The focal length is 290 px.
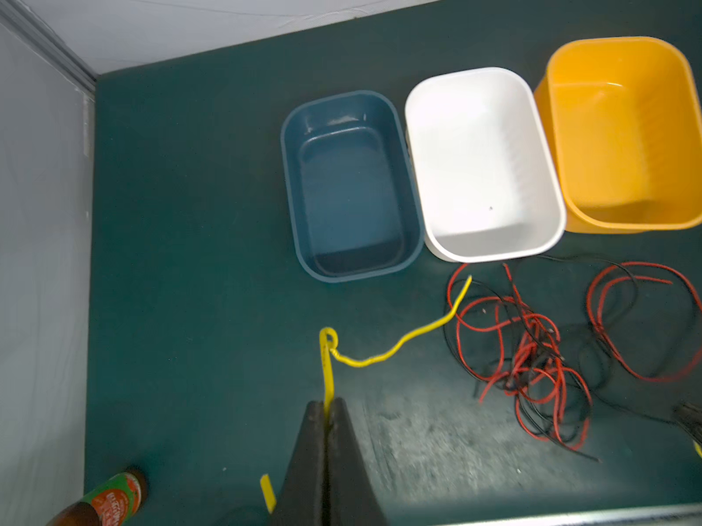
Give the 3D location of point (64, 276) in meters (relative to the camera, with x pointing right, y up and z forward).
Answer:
(-0.460, -0.021, 0.429)

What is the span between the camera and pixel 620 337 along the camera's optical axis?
16.48 inches

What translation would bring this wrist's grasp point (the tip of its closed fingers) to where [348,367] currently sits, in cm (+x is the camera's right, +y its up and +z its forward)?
(0.4, -8.7, 32.0)

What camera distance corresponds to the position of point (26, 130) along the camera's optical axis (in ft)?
1.301

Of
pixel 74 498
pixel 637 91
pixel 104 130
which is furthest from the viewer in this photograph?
pixel 104 130

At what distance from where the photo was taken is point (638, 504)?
388mm

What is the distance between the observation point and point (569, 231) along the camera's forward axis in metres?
0.442

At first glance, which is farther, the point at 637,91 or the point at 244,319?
the point at 637,91

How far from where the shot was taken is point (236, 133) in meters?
0.481

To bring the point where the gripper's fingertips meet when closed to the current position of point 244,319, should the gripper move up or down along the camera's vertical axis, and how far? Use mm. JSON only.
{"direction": "down", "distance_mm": 31}

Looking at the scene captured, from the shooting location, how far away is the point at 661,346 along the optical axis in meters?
0.416

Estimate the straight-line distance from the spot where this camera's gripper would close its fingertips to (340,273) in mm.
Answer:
338

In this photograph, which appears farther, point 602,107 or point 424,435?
point 602,107

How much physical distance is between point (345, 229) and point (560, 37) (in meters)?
0.450

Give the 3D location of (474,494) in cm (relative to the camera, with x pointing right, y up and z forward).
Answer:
(14.8, -26.5, 39.0)

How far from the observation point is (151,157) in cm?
47.8

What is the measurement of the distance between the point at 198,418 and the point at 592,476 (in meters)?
0.504

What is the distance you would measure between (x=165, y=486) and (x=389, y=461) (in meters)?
0.308

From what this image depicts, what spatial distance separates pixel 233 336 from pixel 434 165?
385 millimetres

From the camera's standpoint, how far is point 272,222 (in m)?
0.453

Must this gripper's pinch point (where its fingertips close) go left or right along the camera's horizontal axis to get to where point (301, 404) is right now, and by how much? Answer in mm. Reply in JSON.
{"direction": "left", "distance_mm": 60}

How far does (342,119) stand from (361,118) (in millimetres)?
29

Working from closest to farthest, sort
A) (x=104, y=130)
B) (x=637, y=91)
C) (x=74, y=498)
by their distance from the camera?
(x=74, y=498) → (x=637, y=91) → (x=104, y=130)

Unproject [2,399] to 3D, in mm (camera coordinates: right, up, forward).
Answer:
(-437, -161, 332)

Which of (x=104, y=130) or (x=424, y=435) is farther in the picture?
(x=104, y=130)

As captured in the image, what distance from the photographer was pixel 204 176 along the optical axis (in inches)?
18.46

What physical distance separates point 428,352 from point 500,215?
20.9 cm
